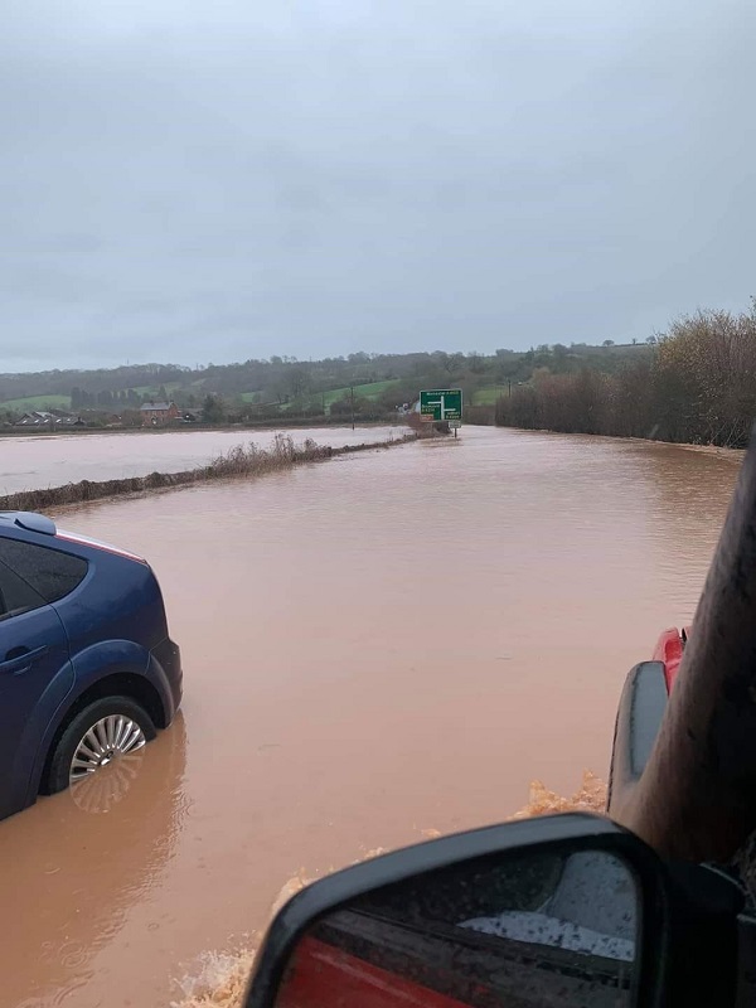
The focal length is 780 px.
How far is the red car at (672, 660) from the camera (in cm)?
303.0
